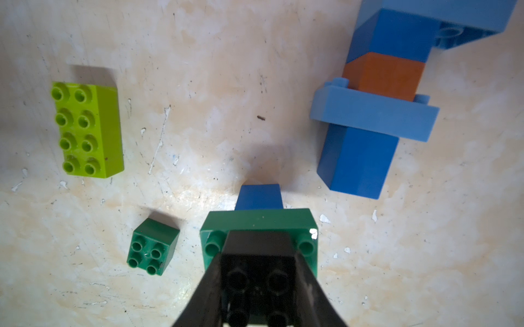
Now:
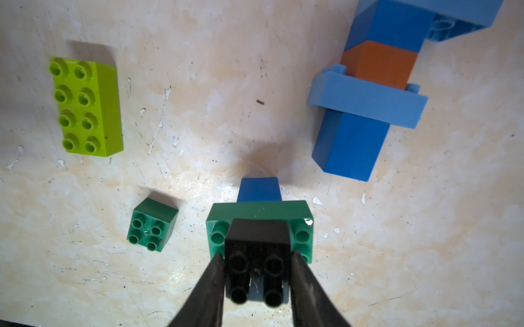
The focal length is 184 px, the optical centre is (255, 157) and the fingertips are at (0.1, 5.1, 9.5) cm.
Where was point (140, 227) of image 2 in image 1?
[139, 250]
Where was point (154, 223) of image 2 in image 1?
[154, 246]
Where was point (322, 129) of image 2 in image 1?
[326, 144]
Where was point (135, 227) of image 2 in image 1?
[135, 249]
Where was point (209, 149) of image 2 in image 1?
[209, 167]
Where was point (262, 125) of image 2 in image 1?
[263, 141]
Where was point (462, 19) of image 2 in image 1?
[470, 26]
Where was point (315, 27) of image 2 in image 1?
[315, 41]
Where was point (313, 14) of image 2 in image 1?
[312, 28]
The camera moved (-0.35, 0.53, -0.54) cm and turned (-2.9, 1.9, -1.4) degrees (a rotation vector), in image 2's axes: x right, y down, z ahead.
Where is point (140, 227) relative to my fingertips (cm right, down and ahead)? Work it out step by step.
In image 1: (139, 250)
Lens distortion: small, but non-square pixels can throw off triangulation
Depth by eye: about 15.3 cm
Right of the camera: about -9.7 cm
Down from the camera: about 5.5 cm
Offset = (right, down, depth) - fingertips = (-9.7, 5.5, 15.3) - (0.1, 5.1, 9.5) = (-9.8, 0.4, 5.8) cm
If I closed now, would that point be between the fingertips? no
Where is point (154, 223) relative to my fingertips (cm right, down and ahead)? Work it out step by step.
In image 1: (154, 246)
Lens distortion: small, but non-square pixels can throw off triangulation
Depth by eye: about 15.6 cm
Right of the camera: about -8.6 cm
Down from the camera: about 5.3 cm
Offset = (right, down, depth) - fingertips = (-8.6, 5.3, 15.6) - (0.1, 5.1, 9.5) = (-8.7, 0.2, 6.1) cm
If I closed now, would that point be between the fingertips? no
